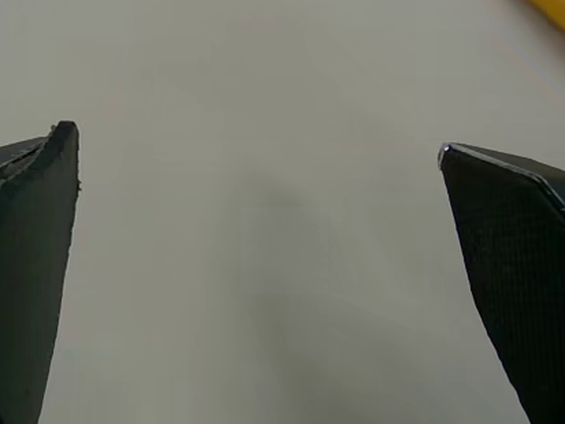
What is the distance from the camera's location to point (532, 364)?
2.95 inches

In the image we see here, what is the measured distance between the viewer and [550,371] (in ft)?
0.234

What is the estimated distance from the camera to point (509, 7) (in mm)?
204

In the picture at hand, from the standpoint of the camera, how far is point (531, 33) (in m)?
0.194

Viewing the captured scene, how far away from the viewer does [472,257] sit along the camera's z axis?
0.092 meters

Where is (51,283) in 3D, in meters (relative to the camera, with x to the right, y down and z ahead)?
(-0.034, 0.011, 0.077)

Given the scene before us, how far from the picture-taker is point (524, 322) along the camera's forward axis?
76 millimetres

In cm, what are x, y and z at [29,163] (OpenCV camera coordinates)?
(-3.6, -0.7, 7.3)

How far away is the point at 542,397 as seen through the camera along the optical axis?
7.3 centimetres

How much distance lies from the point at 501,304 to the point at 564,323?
1.4 cm

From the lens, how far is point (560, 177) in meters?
0.075

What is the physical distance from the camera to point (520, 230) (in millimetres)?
76

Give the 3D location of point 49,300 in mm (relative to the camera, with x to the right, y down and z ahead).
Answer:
(-34, 13, 76)

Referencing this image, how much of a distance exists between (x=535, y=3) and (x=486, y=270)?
0.154 metres
